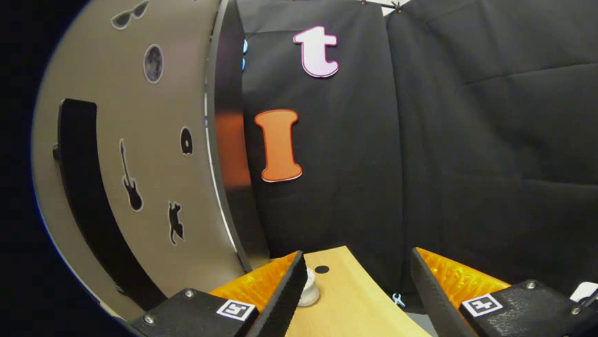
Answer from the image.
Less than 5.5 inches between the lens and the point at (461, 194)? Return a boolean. false
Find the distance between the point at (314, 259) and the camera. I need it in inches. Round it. 16 inches
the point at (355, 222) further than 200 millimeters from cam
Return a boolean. true
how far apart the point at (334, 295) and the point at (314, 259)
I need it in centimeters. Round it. 12 centimeters
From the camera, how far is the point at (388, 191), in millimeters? 452 millimeters
